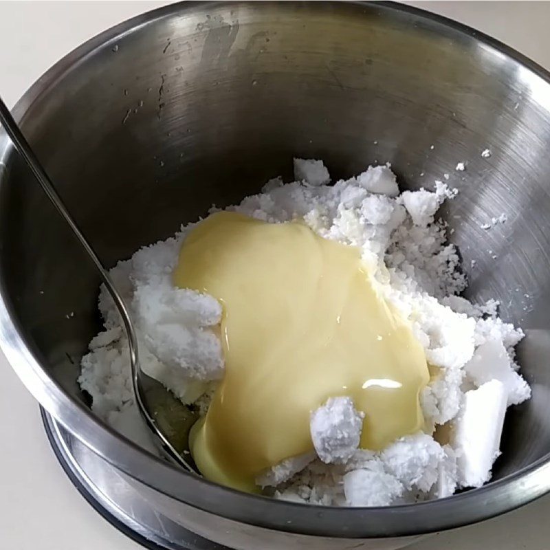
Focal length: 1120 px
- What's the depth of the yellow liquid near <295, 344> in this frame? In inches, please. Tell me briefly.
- About 17.9 inches from the camera.
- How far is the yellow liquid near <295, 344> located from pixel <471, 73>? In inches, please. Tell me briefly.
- 5.3 inches
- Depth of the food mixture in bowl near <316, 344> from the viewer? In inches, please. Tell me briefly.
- It's about 17.9 inches away.
